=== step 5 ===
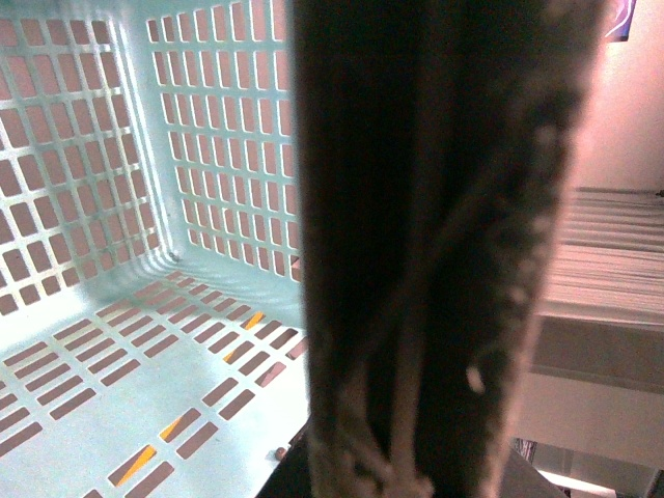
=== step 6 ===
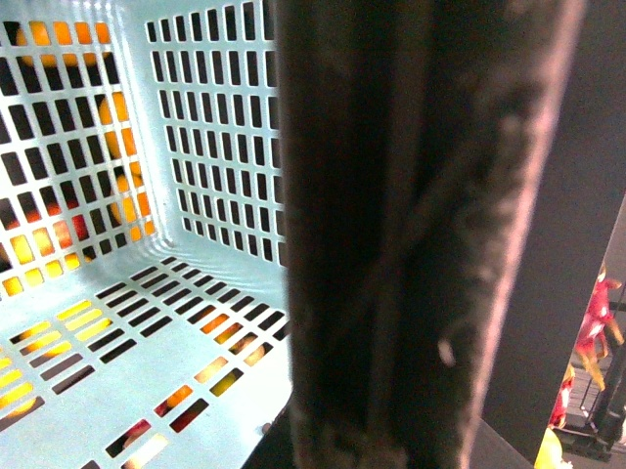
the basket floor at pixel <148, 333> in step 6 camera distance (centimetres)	27.5
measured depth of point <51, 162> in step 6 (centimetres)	27.5
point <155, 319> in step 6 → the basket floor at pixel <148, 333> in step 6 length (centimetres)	1.4
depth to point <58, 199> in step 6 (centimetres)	28.5
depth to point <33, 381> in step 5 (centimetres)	26.1
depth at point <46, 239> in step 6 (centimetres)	28.6
